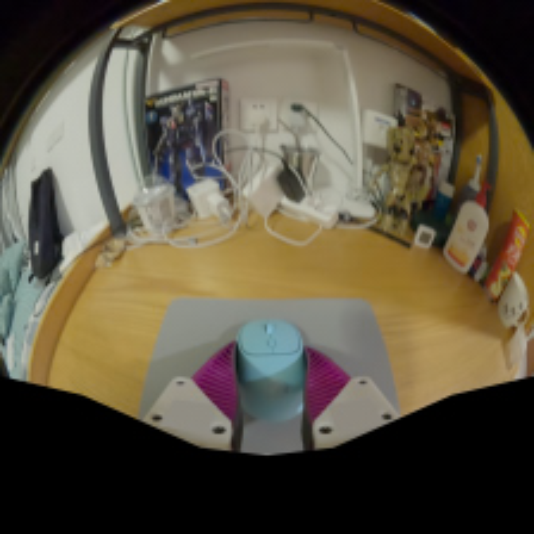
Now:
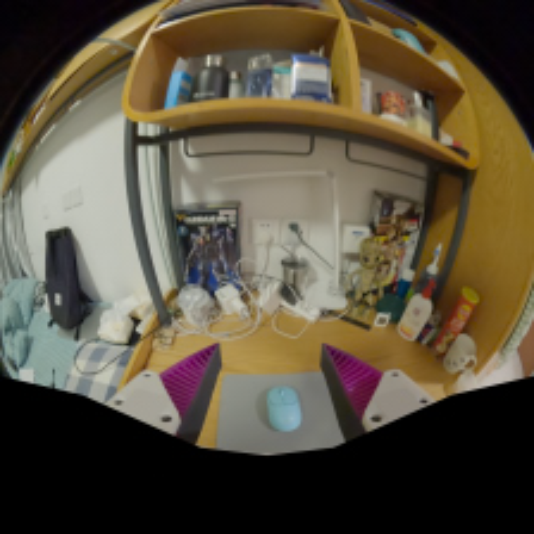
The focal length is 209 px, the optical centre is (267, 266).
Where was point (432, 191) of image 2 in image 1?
[458, 108]
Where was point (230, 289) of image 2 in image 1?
[207, 184]
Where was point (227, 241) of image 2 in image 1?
[205, 119]
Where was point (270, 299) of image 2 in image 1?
[262, 186]
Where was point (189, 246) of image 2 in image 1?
[158, 134]
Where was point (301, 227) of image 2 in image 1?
[307, 108]
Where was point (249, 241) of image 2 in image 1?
[237, 127]
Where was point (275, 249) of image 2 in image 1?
[272, 136]
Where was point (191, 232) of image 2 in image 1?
[161, 116]
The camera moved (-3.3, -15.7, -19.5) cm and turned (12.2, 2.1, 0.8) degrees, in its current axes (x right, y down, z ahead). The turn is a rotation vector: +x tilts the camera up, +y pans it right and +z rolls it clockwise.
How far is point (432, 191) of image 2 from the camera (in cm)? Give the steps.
In image 1: (458, 108)
Lens distortion: too large to triangulate
Depth: about 52.6 cm
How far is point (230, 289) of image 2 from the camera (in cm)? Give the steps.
In image 1: (207, 184)
Lens distortion: too large to triangulate
Depth: about 63.4 cm
